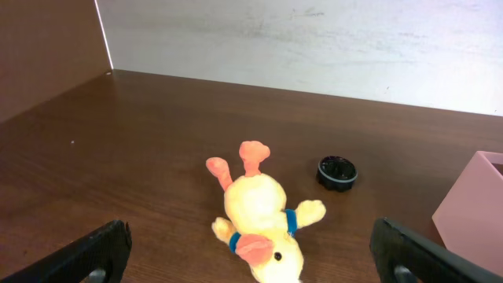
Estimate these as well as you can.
I need to move sideways to line up with the yellow plush duck located at column 257, row 235, and the move is 0.004m to the right.
From the fingertips, the distance to the small black round cap located at column 338, row 173 comes to 0.286m.
The distance between the lens and the yellow plush duck located at column 257, row 235 is 0.225m.
Seen from the hand camera, aiming at the yellow plush duck located at column 257, row 235 calls for a shift down.
